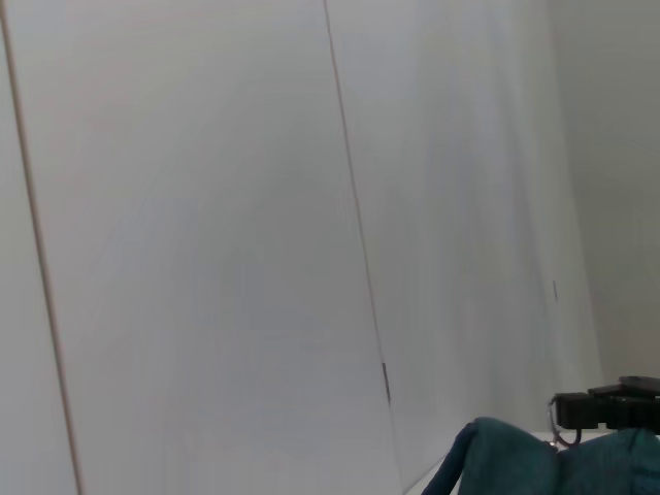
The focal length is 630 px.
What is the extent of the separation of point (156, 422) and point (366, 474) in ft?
0.955

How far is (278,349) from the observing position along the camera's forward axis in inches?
21.65

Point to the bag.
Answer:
(515, 460)

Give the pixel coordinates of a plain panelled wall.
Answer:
(207, 207)

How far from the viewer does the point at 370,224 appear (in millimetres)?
713

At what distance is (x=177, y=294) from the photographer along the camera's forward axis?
0.459 m

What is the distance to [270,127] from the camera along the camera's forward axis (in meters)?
0.577

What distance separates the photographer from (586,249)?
5.619 ft

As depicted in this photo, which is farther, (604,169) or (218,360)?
(604,169)

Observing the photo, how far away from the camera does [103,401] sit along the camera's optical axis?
39.8 centimetres

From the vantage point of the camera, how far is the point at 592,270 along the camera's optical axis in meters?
1.709

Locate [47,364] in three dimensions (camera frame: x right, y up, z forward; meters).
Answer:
(-0.160, -0.066, 0.370)

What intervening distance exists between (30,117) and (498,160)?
35.62 inches

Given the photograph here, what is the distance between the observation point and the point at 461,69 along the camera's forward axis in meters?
1.028

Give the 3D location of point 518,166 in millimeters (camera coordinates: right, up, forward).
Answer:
(382, 166, 1238)

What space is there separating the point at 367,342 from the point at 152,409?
0.981 feet

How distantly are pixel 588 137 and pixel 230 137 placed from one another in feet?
4.645

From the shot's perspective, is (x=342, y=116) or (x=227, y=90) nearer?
(x=227, y=90)

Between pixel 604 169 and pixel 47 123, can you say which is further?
pixel 604 169
